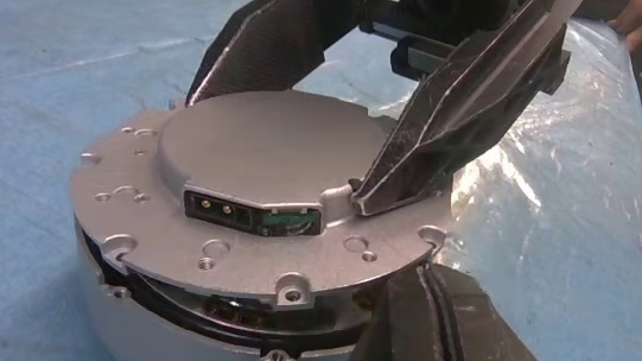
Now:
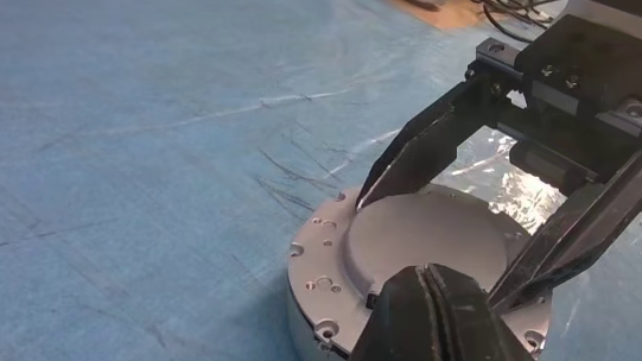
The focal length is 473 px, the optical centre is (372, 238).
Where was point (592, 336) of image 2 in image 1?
[550, 267]
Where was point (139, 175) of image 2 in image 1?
out of view
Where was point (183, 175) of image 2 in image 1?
[23, 134]
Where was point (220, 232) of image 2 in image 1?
hidden
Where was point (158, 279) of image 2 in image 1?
out of view
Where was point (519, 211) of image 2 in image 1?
hidden
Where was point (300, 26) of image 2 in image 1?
out of view
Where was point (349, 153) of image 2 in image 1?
hidden
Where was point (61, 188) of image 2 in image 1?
out of view
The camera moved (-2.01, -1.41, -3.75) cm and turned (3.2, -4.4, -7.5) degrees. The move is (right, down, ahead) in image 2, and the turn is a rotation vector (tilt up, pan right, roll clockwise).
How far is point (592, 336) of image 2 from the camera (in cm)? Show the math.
Match in image 1: (550, 267)
Lens distortion: small
Corrected for the turn = (550, 267) rotated by (-3.2, 4.4, 7.5) degrees = (587, 321)
Shift in y = 321 - 336 = -15 px
Pixels from centre = 321 - 238 = 83 px
Depth = (focal length × move down - pixels from centre × move ahead) / shift = (473 × (-1.41) - 83 × (-3.75)) / (-15) = (-666.93 - (-311.25)) / (-15) = -355.68 / (-15) = 23.7 cm
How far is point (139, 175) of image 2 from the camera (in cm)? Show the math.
Match in image 1: out of view, so can't triangulate
Estimated depth ≈ 20.8 cm
